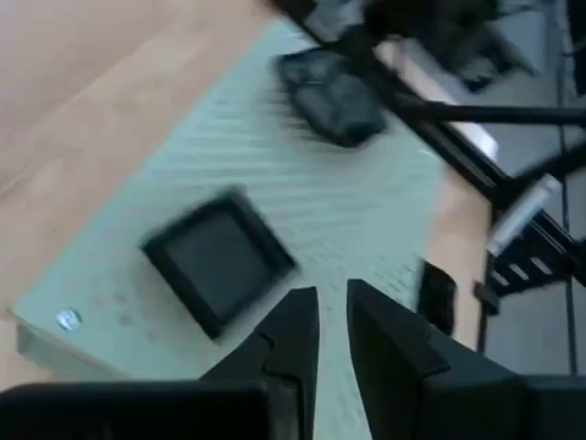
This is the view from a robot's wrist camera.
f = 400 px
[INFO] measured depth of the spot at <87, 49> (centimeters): 41
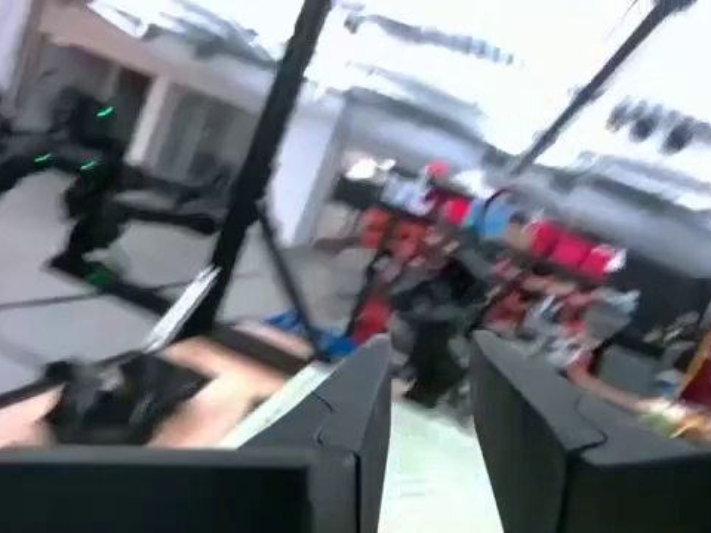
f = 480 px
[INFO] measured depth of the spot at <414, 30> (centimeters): 352
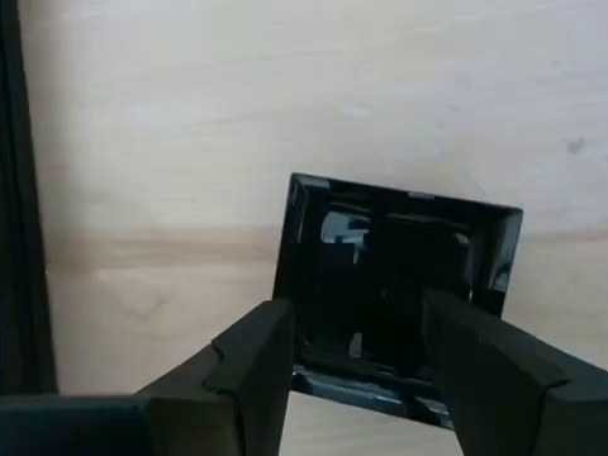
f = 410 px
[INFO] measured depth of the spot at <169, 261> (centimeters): 15
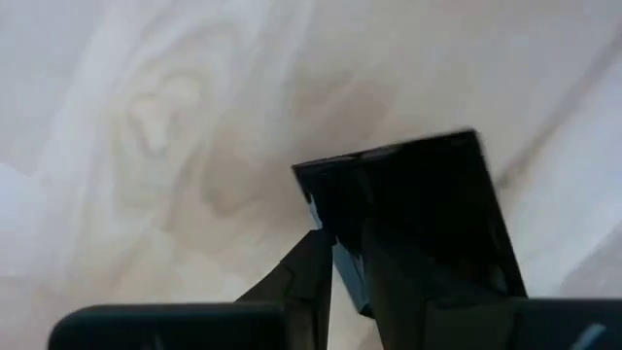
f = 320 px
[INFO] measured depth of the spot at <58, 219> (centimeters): 12
